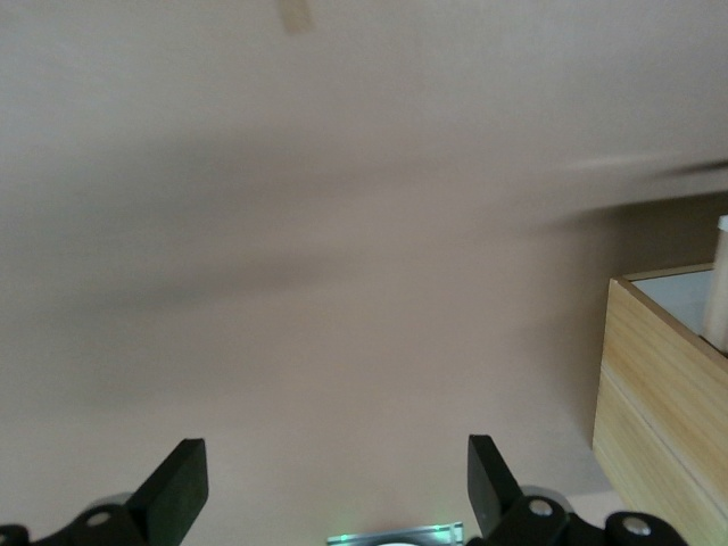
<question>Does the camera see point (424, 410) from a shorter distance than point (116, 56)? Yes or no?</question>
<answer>No.</answer>
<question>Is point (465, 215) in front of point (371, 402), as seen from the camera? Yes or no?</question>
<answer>Yes.</answer>
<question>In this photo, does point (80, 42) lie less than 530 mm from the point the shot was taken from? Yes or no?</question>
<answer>Yes.</answer>
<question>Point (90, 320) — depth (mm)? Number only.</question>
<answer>458</answer>
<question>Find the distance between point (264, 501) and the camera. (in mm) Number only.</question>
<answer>586</answer>
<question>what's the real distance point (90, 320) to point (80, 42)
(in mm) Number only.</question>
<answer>264</answer>
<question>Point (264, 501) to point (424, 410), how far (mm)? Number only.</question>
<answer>257</answer>
